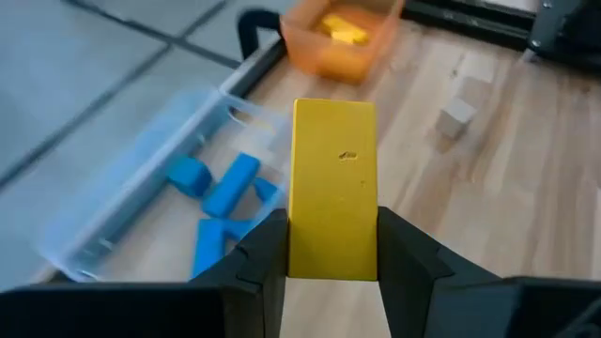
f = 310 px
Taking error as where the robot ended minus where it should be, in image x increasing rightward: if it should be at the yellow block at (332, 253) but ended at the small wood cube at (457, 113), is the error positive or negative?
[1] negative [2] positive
2
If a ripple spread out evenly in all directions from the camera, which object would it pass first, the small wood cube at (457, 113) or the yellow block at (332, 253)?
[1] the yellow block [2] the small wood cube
1
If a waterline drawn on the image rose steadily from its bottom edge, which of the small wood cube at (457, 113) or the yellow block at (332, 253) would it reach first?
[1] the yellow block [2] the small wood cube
1
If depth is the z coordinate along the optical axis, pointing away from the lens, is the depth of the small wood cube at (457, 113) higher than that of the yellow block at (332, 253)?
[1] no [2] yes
2
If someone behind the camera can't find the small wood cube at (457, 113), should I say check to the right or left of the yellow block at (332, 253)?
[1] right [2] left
1
